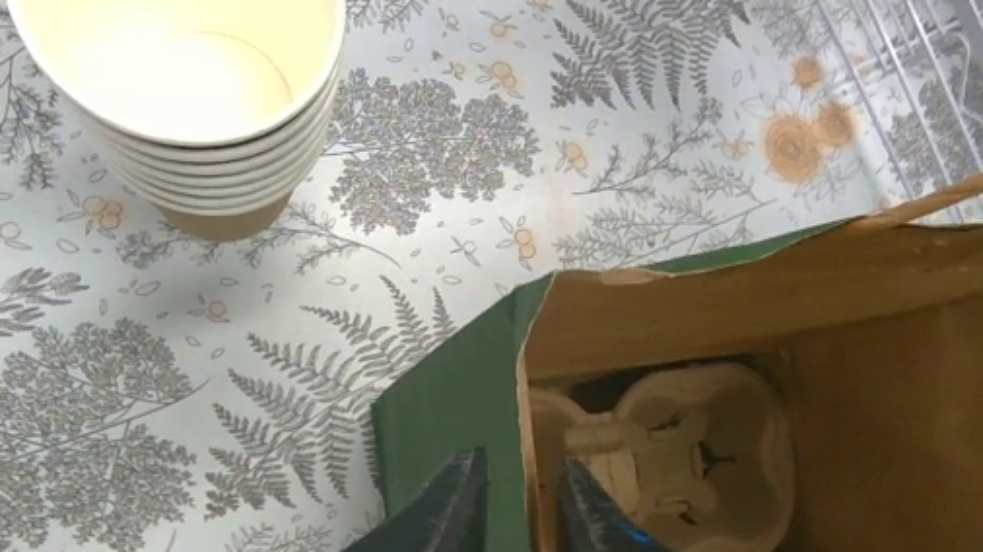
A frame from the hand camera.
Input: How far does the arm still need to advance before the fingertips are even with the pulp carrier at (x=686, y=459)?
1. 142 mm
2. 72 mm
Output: 1
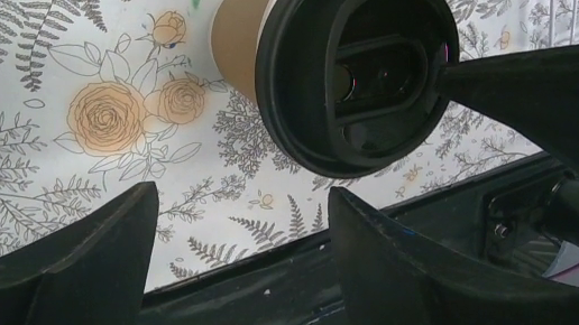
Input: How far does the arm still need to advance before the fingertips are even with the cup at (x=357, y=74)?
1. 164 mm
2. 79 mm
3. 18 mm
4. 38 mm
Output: 4
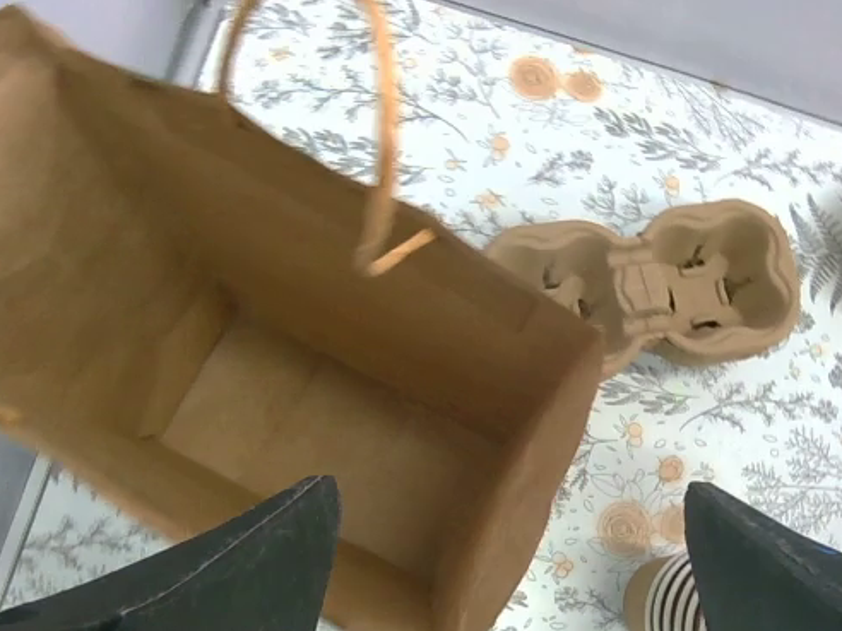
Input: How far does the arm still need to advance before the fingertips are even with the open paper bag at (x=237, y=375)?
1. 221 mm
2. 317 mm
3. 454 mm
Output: 1
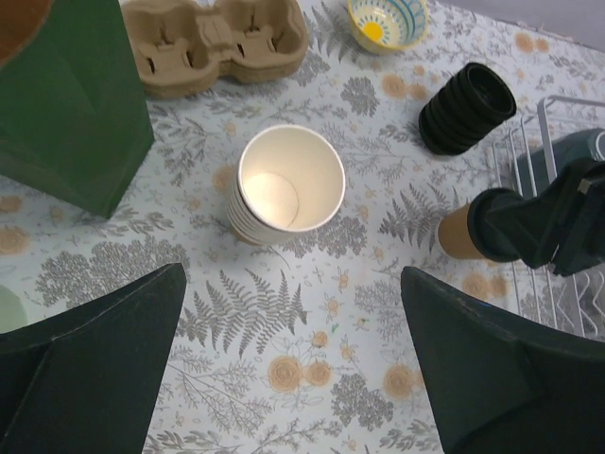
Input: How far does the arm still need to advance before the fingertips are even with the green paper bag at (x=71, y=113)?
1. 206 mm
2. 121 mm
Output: 2
